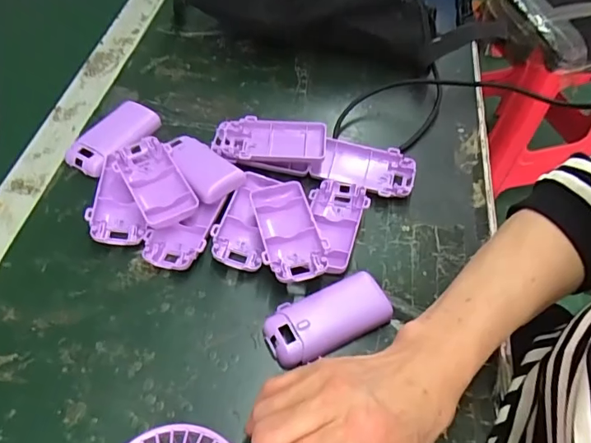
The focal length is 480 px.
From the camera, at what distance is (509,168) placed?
132.7cm

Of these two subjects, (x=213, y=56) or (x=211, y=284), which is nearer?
(x=211, y=284)

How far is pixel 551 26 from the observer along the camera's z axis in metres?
1.083

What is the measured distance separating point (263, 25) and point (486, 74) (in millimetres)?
1143

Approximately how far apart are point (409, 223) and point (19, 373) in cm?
32.5

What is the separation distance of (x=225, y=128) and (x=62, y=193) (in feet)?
0.518

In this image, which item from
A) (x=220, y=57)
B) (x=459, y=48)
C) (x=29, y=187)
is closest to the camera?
(x=29, y=187)

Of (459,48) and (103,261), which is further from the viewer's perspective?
(459,48)

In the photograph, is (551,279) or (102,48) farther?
(102,48)

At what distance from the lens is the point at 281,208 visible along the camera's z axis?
40.3 cm

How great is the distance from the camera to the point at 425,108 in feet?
1.764

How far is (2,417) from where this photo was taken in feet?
1.000

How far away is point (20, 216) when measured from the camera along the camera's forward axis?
401 mm

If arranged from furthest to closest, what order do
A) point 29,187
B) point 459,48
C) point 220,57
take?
point 220,57
point 459,48
point 29,187

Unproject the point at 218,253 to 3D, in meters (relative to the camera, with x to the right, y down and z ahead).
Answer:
(-0.061, 0.025, 0.374)

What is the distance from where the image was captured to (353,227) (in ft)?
1.317

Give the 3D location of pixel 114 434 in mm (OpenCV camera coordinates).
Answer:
(-116, 137, 302)

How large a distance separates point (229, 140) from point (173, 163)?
6.3 cm

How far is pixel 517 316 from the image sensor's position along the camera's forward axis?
0.960ft

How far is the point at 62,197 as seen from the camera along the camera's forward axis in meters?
0.418

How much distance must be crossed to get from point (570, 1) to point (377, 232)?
1064 mm

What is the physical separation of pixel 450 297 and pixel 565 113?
1205 millimetres

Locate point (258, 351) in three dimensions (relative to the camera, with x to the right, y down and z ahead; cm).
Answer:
(-2.7, 9.5, 34.5)
